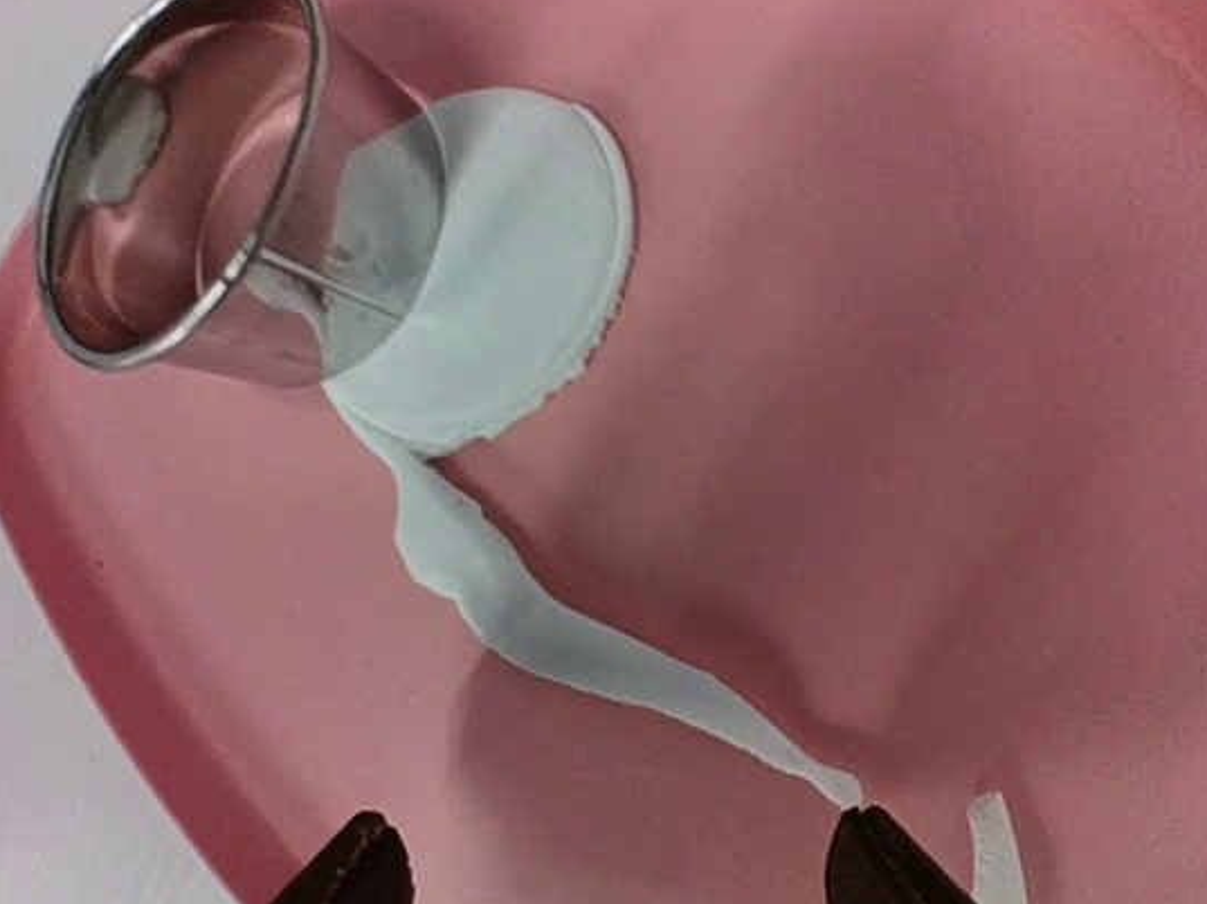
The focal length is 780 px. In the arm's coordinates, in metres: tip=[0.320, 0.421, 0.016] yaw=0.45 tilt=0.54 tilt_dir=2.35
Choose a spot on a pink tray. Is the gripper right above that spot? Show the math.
Pink tray: at (954, 439)
Where the gripper would land: (660, 806)
Offset right in the picture: about 0.043 m
Offset up in the picture: about 0.054 m
Picture right, in the arm's axes = (cos(yaw), sin(yaw)) = (cos(0.45), sin(0.45)) = (0.900, 0.435)
Picture up, in the arm's axes = (-sin(yaw), cos(yaw)) = (-0.435, 0.900)
Move = offset right * picture right + offset up * picture up = 0.043 * (0.900, 0.435) + 0.054 * (-0.435, 0.900) = (0.015, 0.067) m
New position = tip + move = (0.320, 0.421) + (0.015, 0.067) = (0.335, 0.488) m
Length of the move = sqrt(0.015^2 + 0.067^2) = 0.069 m
Lined up (within 0.02 m)? 0.069 >= 0.02, so no
